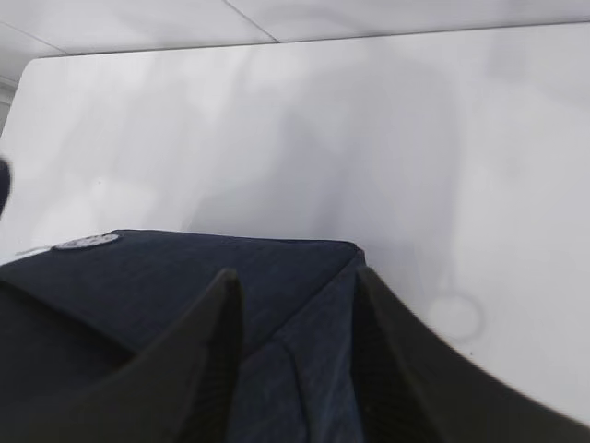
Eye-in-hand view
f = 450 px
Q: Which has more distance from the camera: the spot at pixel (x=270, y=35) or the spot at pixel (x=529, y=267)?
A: The farther one is the spot at pixel (x=270, y=35).
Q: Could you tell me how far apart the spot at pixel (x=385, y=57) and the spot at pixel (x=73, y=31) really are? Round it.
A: My estimate is 38 cm.
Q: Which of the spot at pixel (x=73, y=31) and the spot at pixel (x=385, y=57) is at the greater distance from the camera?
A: My answer is the spot at pixel (x=73, y=31).
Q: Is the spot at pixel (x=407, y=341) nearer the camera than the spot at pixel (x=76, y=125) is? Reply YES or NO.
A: YES.
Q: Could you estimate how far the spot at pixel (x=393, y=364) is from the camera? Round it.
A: It's roughly 8 cm from the lens.
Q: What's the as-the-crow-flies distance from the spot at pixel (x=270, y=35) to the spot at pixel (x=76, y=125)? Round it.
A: ~33 cm
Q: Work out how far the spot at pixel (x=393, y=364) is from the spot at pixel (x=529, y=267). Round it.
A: ~17 cm
